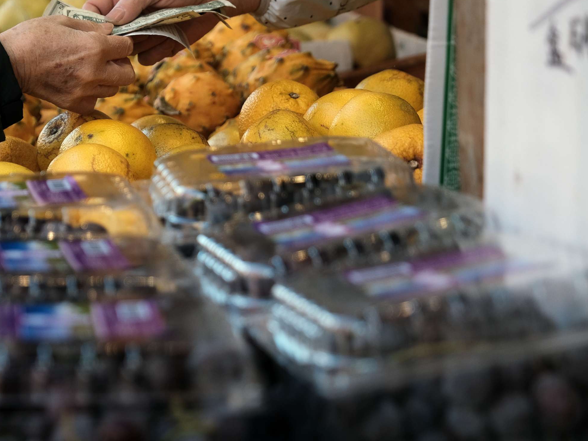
the dollar bill near x=142, y=19 length - 0.16 metres
the plastic lid near x=269, y=176 span - 0.15 metres
